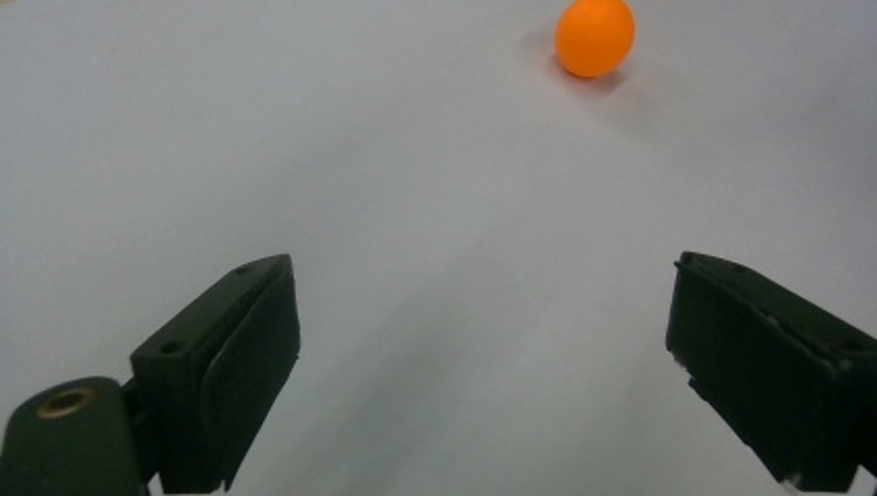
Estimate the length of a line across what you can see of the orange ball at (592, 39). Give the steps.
Real size ≈ 3.7 cm
Edge pixels: (555, 39), (631, 39)
Size in pixels = 631 - 555 = 76 px
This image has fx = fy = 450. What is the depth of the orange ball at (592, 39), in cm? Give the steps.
Depth = focal length × real size / size in pixels = 450 × 3.7 / 76 = 21.9 cm
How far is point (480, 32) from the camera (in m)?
0.257
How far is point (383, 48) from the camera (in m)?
0.241
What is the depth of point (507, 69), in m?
0.243
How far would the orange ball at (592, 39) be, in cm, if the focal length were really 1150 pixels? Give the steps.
Depth = focal length × real size / size in pixels = 1150 × 3.7 / 76 = 56.0 cm
